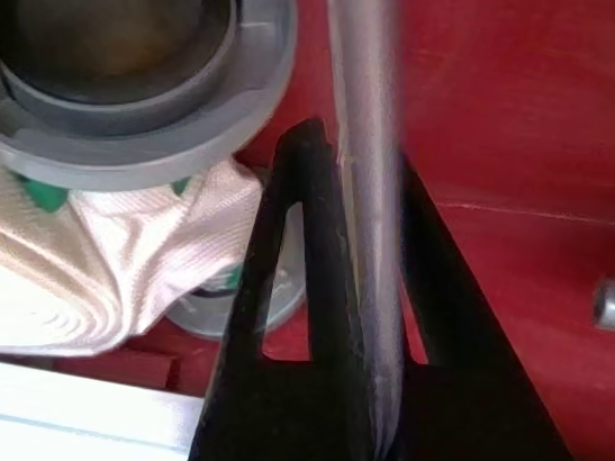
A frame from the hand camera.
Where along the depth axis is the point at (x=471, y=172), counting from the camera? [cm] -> 41 cm.
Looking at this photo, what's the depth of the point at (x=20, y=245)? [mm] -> 242 mm.
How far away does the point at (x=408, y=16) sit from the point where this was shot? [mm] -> 285 mm.
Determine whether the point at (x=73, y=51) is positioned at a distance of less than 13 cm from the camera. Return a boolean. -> False
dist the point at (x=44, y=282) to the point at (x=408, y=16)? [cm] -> 17 cm.
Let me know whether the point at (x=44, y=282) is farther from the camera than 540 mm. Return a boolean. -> False
